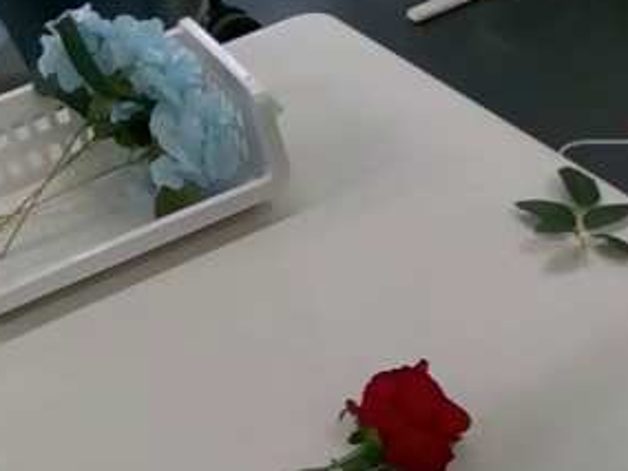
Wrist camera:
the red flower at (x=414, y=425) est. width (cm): 7.7
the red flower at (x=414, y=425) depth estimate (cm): 58.0
